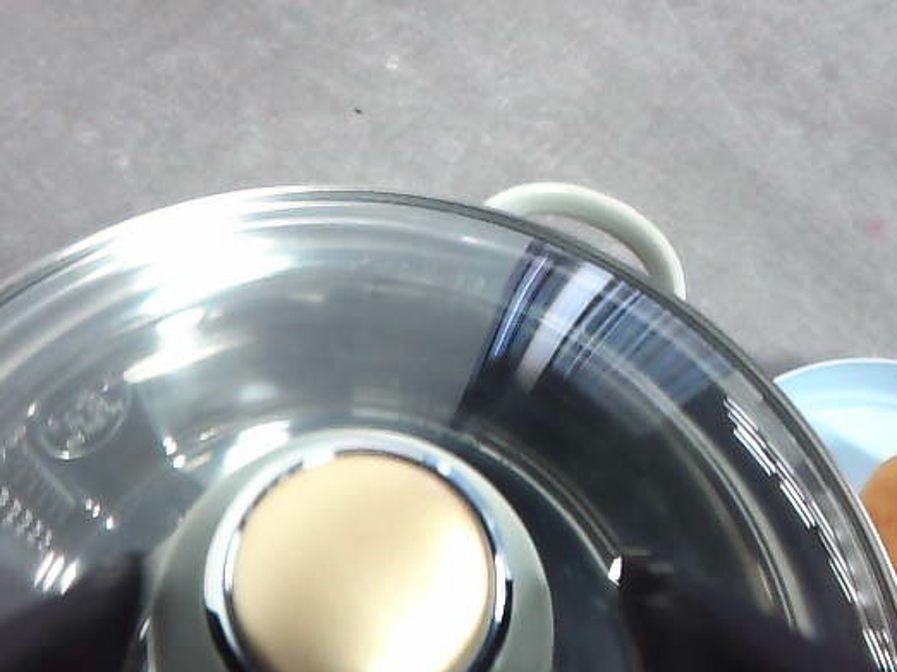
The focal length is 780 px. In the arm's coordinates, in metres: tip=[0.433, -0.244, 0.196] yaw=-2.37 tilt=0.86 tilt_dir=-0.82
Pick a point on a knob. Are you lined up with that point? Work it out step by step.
Knob: pixel (360, 590)
Going straight down, the gripper lands at: (383, 571)
Offset right in the image ≈ -0.003 m
Offset up in the image ≈ -0.007 m
Image right, in the arm's axes = (cos(yaw), sin(yaw)) = (cos(-2.37), sin(-2.37)) = (-0.717, -0.697)
Image up, in the arm's axes = (-sin(yaw), cos(yaw)) = (0.697, -0.717)
Move = offset right · image right + offset up · image up = -0.003 · (-0.717, -0.697) + (-0.007) · (0.697, -0.717) = (-0.003, 0.007) m
Goal = tip + move = (0.433, -0.244) + (-0.003, 0.007) = (0.430, -0.237) m
Length of the move = √((-0.003)² + 0.007²) = 0.008 m
Lined up (within 0.02 m)? 0.008 < 0.02, so yes
